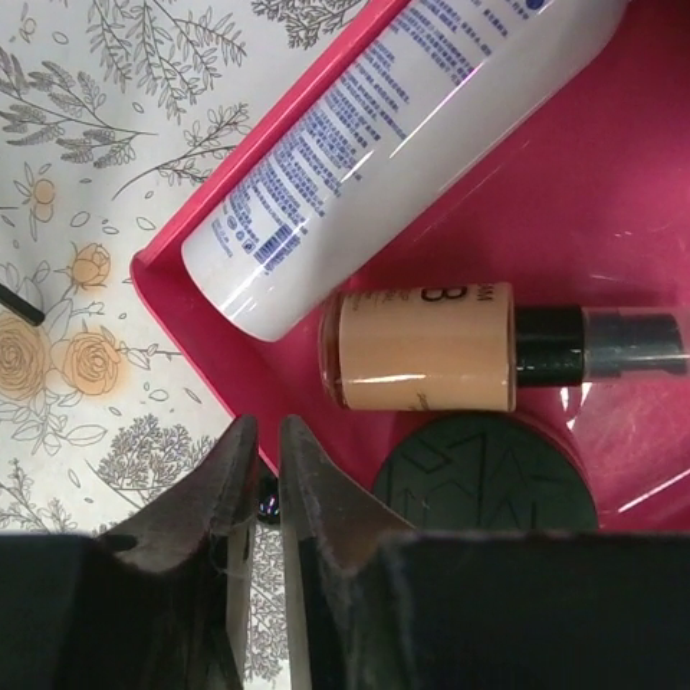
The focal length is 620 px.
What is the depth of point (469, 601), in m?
0.031
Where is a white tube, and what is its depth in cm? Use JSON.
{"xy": [469, 61], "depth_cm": 14.8}
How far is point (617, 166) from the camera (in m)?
0.176
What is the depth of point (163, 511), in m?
0.088
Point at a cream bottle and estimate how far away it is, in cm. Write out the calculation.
Pixel: (436, 348)
Endpoints: (509, 286), (509, 410)
Size in the image = 410 − 286 = 124 px
Real size ≈ 3.3 cm
Depth = focal length × real size / size in the image = 620 × 3.3 / 124 = 16.5 cm
